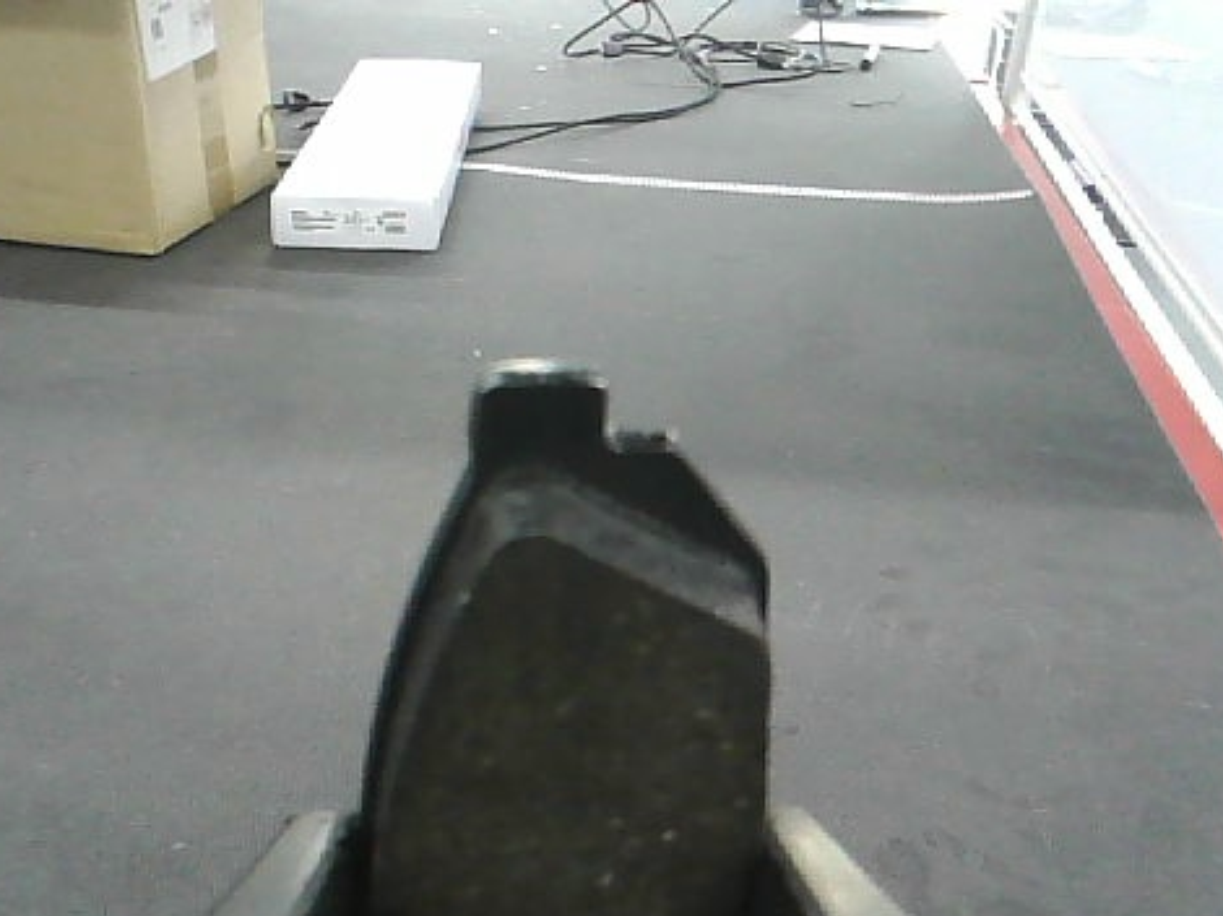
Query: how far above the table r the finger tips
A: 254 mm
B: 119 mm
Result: A
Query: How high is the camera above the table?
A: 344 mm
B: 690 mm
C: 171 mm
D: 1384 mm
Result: A
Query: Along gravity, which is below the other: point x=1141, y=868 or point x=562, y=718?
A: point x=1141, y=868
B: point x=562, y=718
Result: A
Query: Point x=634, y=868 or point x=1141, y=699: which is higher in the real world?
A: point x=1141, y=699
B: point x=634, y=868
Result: B
